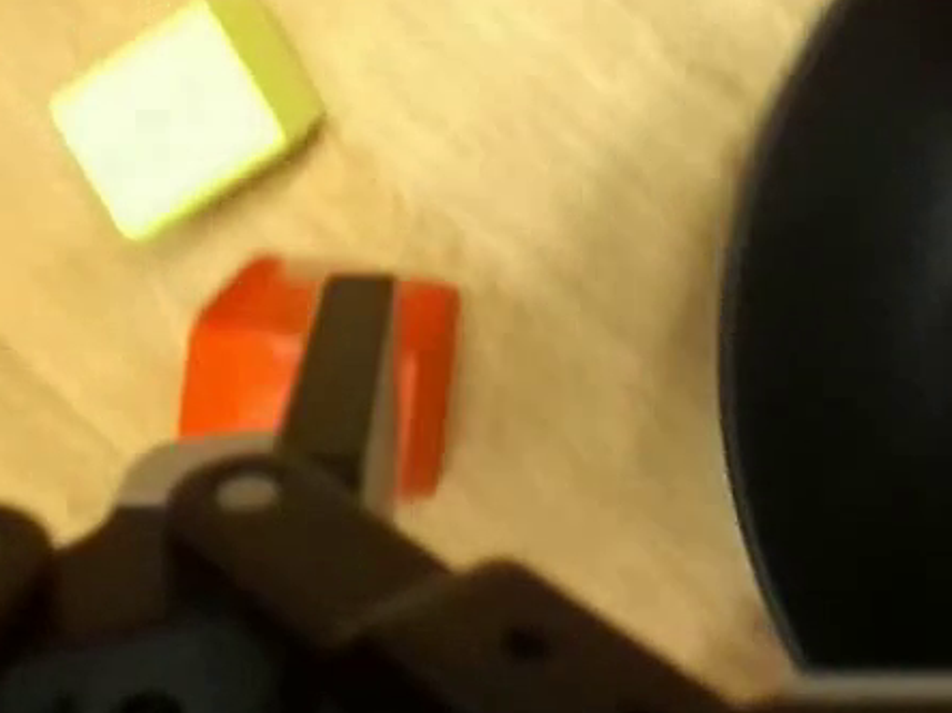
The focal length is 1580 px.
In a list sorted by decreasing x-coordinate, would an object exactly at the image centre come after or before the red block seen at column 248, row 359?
before

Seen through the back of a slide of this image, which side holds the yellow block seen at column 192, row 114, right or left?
right

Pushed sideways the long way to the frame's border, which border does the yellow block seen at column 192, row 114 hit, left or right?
right

